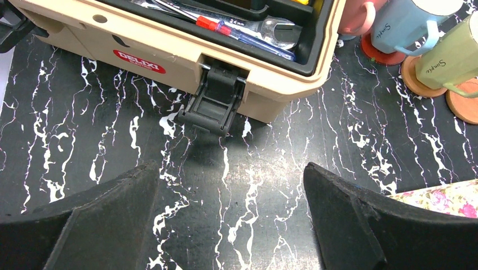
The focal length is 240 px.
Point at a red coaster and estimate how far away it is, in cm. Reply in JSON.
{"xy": [389, 59], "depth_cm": 44.2}
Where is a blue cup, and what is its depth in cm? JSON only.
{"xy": [408, 19], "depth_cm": 35.9}
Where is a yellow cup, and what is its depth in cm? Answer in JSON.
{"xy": [447, 64], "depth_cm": 36.8}
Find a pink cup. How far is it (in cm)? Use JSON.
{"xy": [355, 28], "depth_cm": 38.6}
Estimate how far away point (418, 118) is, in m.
0.42
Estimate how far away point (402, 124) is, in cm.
41.5
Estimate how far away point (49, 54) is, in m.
0.41
